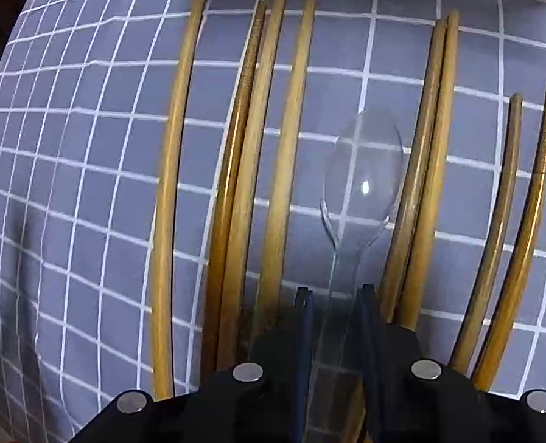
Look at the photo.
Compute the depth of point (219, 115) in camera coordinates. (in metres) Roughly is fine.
0.15m.
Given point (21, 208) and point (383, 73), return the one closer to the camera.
Point (383, 73).
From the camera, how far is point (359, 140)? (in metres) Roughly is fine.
0.13m.
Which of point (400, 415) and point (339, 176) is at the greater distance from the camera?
Point (339, 176).
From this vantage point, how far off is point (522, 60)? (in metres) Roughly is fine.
0.11m.
